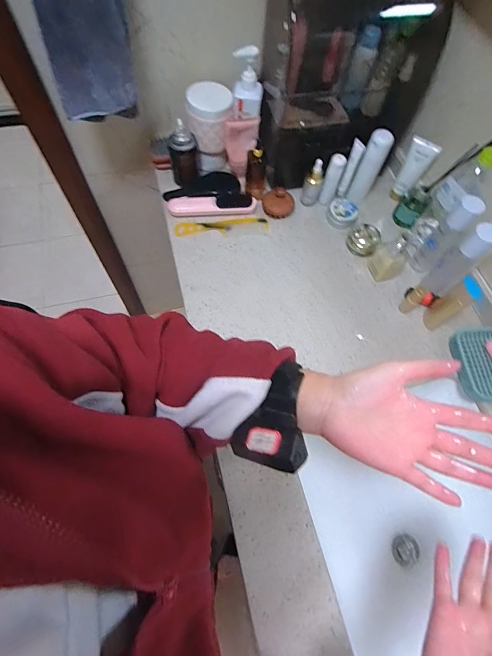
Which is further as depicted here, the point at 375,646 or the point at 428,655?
the point at 375,646

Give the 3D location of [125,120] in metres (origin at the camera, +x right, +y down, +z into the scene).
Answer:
(-0.276, -0.474, 0.764)

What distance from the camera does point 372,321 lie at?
689mm

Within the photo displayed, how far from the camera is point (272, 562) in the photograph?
493 mm

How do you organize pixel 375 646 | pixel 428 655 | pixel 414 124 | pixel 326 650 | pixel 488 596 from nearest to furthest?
pixel 428 655 < pixel 488 596 < pixel 326 650 < pixel 375 646 < pixel 414 124

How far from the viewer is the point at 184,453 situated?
298 mm

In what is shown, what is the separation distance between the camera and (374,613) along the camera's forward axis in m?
0.581

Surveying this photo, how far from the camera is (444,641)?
11.16 inches

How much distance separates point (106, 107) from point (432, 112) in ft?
2.286

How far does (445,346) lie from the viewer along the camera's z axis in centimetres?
66.4

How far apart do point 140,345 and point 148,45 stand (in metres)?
0.670

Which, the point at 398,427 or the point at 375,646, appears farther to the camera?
the point at 375,646

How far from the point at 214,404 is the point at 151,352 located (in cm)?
8.3

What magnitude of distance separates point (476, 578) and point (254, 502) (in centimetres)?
29.2

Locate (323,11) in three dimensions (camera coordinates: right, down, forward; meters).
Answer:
(0.134, -0.552, 0.581)

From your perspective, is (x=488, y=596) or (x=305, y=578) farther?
(x=305, y=578)

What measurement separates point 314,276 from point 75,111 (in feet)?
1.795

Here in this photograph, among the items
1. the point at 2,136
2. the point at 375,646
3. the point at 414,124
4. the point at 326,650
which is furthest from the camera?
the point at 2,136

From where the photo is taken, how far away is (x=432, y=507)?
2.226 ft

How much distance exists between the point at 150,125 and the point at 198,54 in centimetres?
18.2

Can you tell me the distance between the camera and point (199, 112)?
0.701 m

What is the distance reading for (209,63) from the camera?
711 mm

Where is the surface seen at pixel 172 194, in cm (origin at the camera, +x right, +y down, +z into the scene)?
(-17.3, -31.2, 78.2)
